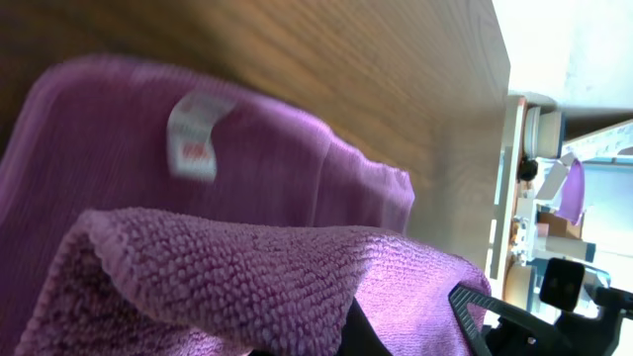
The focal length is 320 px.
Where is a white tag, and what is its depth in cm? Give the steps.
Position in the image: (201, 109)
Endpoints: (184, 176), (206, 94)
Span in the image = √((206 − 184)² + (176 − 94)²) = 85 px
Real span ≈ 3.5 cm
Depth = focal length × real span ÷ span in the image = 320 × 3.5 ÷ 85 = 13.2 cm
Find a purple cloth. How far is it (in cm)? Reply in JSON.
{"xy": [84, 159], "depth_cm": 10.1}
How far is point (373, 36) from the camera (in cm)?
24.2
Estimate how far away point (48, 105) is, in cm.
9.3
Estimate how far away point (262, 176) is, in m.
0.162
